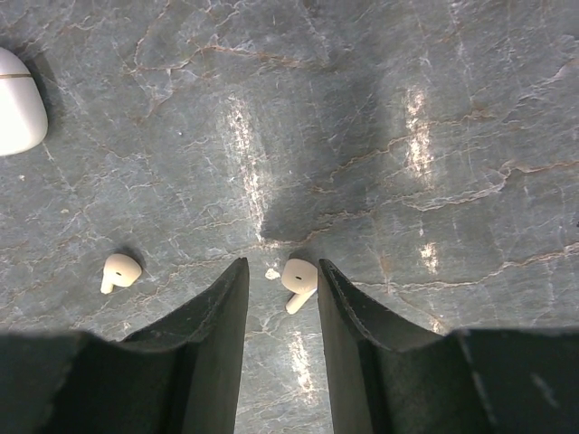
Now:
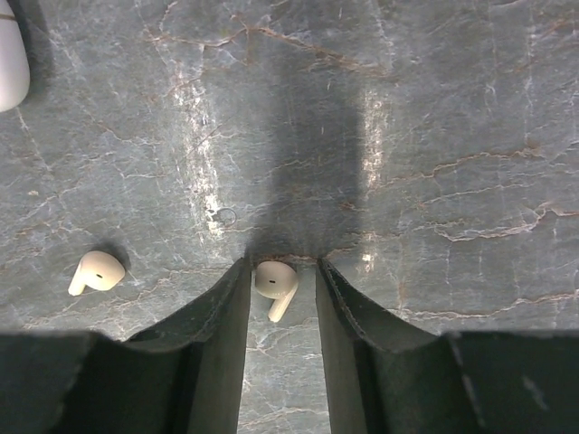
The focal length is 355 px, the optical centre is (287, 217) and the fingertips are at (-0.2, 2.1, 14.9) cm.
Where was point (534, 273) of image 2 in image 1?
[514, 234]
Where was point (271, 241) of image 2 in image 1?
[256, 230]
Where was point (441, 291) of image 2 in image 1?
[422, 262]
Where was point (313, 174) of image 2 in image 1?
[280, 164]
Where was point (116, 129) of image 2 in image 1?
[116, 150]
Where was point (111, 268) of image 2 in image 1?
[129, 267]
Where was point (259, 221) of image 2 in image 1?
[242, 213]
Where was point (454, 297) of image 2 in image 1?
[438, 267]
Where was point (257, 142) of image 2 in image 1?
[227, 143]
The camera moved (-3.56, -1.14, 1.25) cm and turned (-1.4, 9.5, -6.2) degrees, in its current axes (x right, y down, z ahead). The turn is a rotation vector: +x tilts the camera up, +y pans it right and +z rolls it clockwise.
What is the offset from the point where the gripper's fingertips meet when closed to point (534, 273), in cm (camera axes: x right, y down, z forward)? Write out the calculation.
Match in image 1: (514, 234)
Lens distortion: small
Without the rotation = (514, 234) rotated by (1.4, -9.5, 6.2) degrees = (436, 244)
Shift in x = 436 − 534 = -98 px
Pixels from centre = 436 − 287 = 149 px
Depth = (focal length × move right − pixels from centre × move ahead) / shift = (355 × (-3.56) − 149 × 1.25) / (-98) = (-1263.8 − 186.25) / (-98) = -1450.05 / (-98) = 14.8 cm
Right of the camera = (x − centre x) × depth / focal length = (534 − 287) × 14.8 / 355 = 10.3 cm
Down from the camera = (y − centre y) × depth / focal length = (273 − 217) × 14.8 / 355 = 2.3 cm
From the fingertips = (right, down, depth) − fingertips = (10.3, 2.3, 14.8) − (-0.2, 2.1, 14.9) = (10.5, 0.2, -0.1) cm
If I closed now, would that point be between the fingertips? no
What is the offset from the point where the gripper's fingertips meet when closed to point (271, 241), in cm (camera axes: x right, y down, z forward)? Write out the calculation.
Match in image 1: (256, 230)
Lens distortion: small
Without the rotation = (256, 230) rotated by (1.4, -9.5, 6.2) degrees = (195, 215)
Shift in x = 195 − 271 = -76 px
Pixels from centre = 195 − 287 = -92 px
Depth = (focal length × move right − pixels from centre × move ahead) / shift = (355 × (-3.56) − (-92) × 1.25) / (-76) = (-1263.8 − (-115)) / (-76) = -1148.8 / (-76) = 15.1 cm
Right of the camera = (x − centre x) × depth / focal length = (271 − 287) × 15.1 / 355 = -0.7 cm
Down from the camera = (y − centre y) × depth / focal length = (241 − 217) × 15.1 / 355 = 1.0 cm
From the fingertips = (right, down, depth) − fingertips = (-0.7, 1.0, 15.1) − (-0.2, 2.1, 14.9) = (-0.5, -1.1, 0.2) cm
If I closed now, would that point be between the fingertips? maybe
